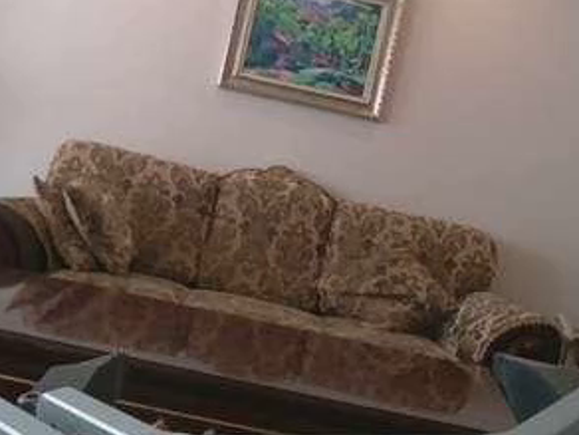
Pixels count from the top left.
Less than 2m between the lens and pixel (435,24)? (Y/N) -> N
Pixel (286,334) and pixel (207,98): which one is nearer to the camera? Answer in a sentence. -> Pixel (286,334) is closer to the camera.
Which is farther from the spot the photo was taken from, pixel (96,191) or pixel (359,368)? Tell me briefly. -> pixel (96,191)
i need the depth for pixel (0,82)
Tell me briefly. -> Roughly 3.68m.
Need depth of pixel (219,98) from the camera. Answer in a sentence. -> Its depth is about 3.73m.
